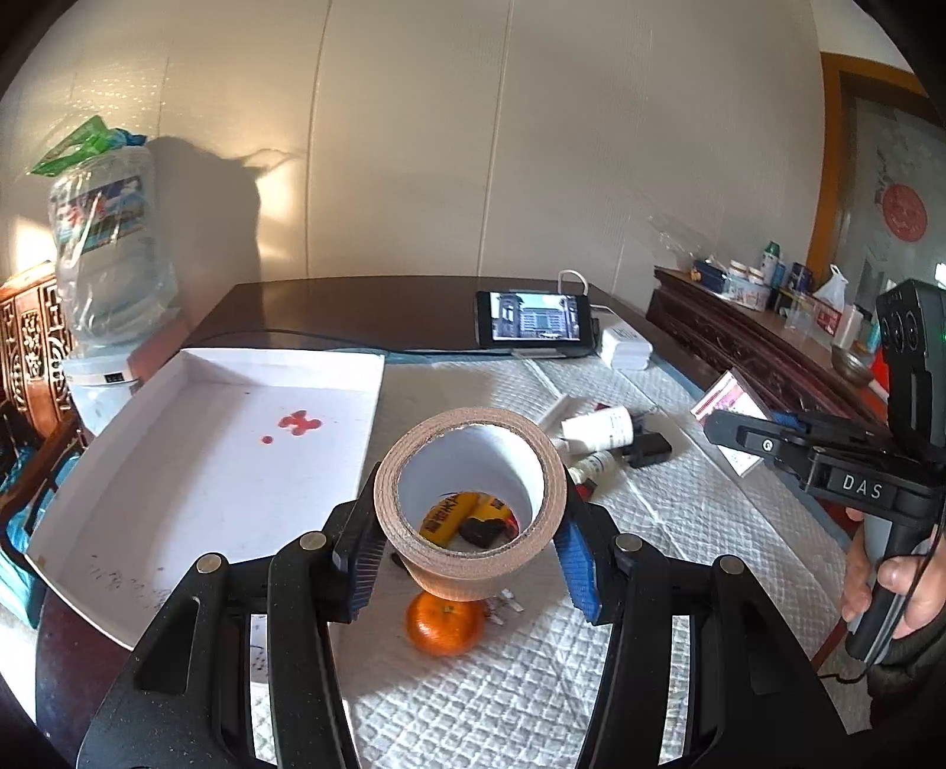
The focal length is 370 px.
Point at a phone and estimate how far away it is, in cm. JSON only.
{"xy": [510, 319], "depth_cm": 44.3}
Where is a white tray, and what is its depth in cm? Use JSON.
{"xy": [182, 479], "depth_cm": 22.0}
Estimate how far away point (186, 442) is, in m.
0.254
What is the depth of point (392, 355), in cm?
42.8
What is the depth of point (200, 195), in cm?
54.5
